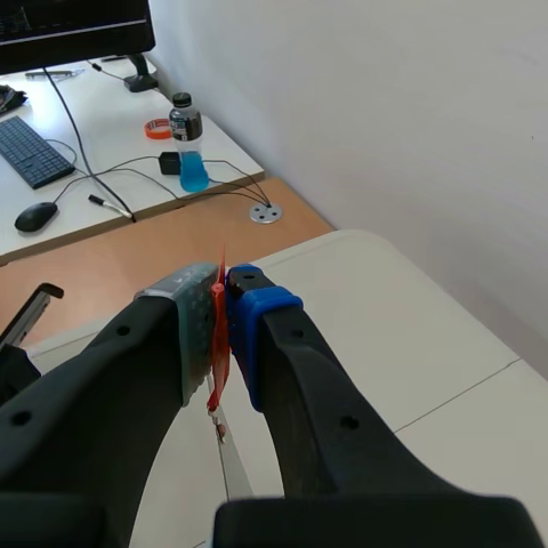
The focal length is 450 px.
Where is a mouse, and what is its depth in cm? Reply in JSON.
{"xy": [38, 214], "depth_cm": 97.0}
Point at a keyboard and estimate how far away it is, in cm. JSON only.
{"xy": [35, 160], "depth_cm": 114.5}
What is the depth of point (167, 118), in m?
1.32
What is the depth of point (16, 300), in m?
0.83
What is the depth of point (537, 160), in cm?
51.8
